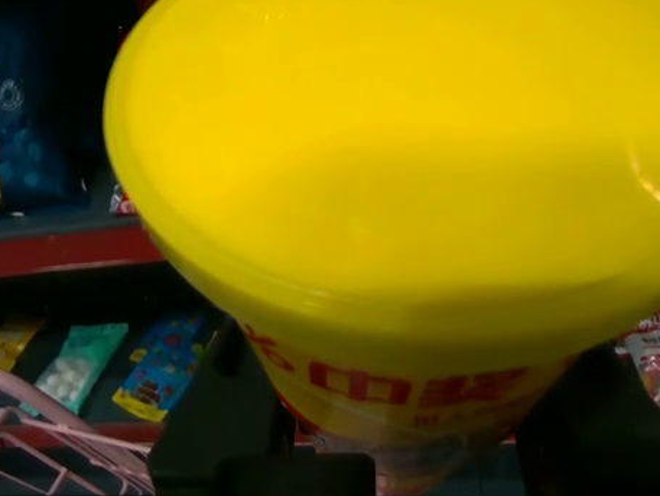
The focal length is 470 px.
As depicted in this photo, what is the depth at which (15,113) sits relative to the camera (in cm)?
59.6

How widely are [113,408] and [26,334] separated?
0.356 m

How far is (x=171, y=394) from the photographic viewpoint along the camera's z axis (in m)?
0.832

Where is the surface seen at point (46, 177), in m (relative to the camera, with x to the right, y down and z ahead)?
(-0.342, -0.086, 0.591)

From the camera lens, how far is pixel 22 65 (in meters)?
0.599

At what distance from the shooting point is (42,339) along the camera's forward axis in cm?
105.1

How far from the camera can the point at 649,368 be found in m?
0.646

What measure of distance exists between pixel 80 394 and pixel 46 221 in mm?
445

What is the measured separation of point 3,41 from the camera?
1.950ft

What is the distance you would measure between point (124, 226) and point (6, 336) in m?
0.777

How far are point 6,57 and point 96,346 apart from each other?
22.87 inches

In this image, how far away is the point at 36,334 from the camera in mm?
1065

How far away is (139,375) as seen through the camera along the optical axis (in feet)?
2.864

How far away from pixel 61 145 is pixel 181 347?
439mm

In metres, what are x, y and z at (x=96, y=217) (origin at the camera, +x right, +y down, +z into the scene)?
(-0.268, -0.035, 0.558)

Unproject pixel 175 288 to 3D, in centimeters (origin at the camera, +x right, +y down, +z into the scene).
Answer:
(-32.3, 8.7, 101.4)

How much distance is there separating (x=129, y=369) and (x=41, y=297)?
0.357 meters

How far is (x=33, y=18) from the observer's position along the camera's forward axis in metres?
0.611
